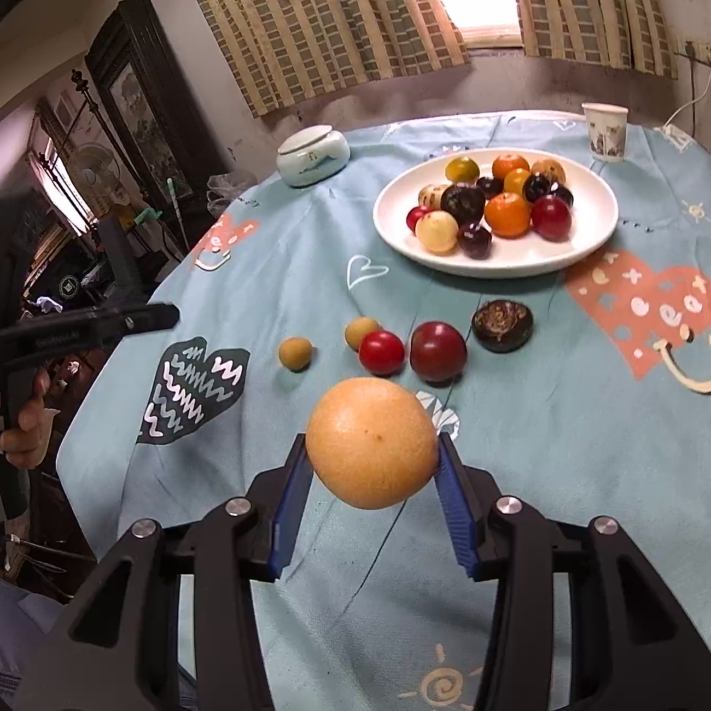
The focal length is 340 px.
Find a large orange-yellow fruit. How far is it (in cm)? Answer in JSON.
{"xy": [374, 427], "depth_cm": 9.8}
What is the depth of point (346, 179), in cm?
49.3
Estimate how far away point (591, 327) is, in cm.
20.8
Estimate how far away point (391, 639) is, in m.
0.133
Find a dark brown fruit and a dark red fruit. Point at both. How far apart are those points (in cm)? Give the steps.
Dark brown fruit: pixel (502, 325), depth ≈ 21.2 cm
Dark red fruit: pixel (438, 350), depth ≈ 20.7 cm
Gap across the image ≈ 4.8 cm
Depth gap = 21.2 − 20.7 = 0.5 cm
Straight-line distance = √(gap across the image² + depth gap²) = √(4.8² + 0.5²) = 4.8 cm
